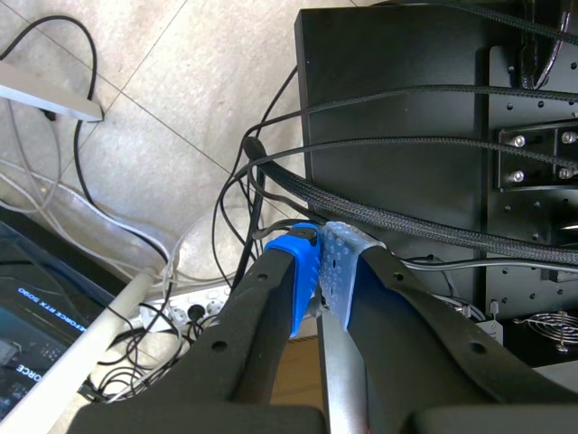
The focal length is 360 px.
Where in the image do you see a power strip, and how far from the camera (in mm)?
(211, 301), 824 mm

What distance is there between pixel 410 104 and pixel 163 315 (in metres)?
0.725

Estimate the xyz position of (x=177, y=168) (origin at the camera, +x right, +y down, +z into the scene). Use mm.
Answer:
(-270, -131, 835)

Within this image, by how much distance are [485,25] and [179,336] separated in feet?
2.666

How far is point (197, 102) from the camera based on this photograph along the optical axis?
81.2cm

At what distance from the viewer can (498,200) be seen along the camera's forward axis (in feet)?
1.094

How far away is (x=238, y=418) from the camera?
0.142ft

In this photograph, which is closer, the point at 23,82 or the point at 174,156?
the point at 23,82

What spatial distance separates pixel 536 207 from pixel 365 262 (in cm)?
33.2

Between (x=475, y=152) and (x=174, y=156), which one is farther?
(x=174, y=156)

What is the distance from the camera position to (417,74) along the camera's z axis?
306 millimetres

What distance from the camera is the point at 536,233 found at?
34.6 cm

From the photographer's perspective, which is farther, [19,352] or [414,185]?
[19,352]

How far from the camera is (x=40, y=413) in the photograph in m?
0.466

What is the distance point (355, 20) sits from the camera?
29.2 centimetres

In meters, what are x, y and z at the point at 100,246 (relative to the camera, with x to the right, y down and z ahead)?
(-0.463, 0.053, 0.854)

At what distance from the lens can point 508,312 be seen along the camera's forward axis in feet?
1.145

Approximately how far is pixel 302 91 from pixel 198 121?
57.1cm
